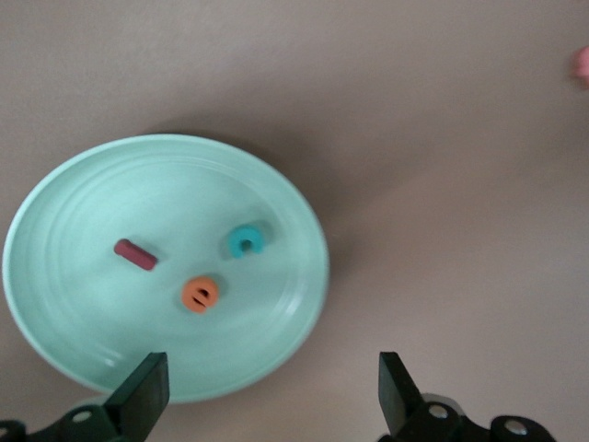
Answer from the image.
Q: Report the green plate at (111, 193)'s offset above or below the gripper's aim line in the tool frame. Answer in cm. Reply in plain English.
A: In the gripper frame, the vertical correction needed to align with the green plate at (111, 193) is 7.6 centimeters up.
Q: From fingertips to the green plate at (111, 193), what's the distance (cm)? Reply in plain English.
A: The green plate at (111, 193) lies roughly 14.3 centimeters from the fingertips.
